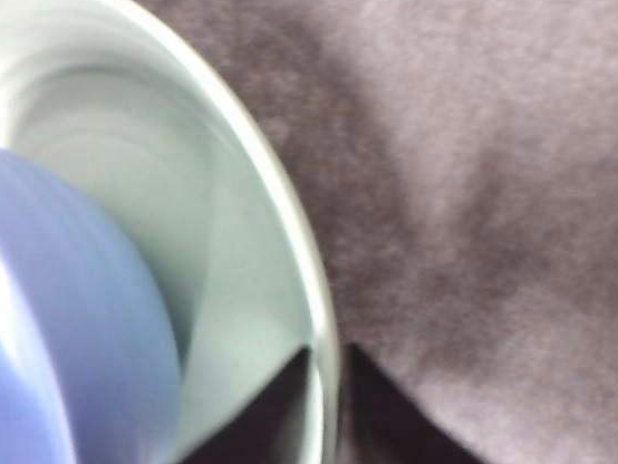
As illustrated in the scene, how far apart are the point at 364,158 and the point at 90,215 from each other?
0.227ft

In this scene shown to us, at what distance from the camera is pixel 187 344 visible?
5.54 inches

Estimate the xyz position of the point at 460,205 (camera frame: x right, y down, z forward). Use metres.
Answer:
(0.032, -0.006, 0.107)

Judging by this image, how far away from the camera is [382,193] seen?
0.11 m

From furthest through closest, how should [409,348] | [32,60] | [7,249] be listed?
[32,60], [409,348], [7,249]

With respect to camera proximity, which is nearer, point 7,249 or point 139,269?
point 7,249

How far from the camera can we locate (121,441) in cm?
10.6

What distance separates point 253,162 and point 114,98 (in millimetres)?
50

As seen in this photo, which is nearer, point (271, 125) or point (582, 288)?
point (582, 288)

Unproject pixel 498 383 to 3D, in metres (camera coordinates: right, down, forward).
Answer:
(0.041, 0.033, 0.108)

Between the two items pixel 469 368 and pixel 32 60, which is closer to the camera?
pixel 469 368

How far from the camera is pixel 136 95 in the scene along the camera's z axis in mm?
134

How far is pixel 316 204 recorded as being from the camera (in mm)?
122

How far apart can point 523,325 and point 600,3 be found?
0.206 feet

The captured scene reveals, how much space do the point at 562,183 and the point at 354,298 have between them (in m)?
0.05

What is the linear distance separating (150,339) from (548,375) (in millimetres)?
90

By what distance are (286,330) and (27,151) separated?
98 mm

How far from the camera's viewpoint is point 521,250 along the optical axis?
0.10 m

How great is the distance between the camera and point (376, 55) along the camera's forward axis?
0.361 feet

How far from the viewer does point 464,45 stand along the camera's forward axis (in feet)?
0.33

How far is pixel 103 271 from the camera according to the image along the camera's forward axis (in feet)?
0.38

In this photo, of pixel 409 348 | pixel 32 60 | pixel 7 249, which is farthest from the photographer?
pixel 32 60

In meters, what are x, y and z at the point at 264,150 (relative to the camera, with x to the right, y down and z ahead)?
(-0.010, -0.018, 0.110)
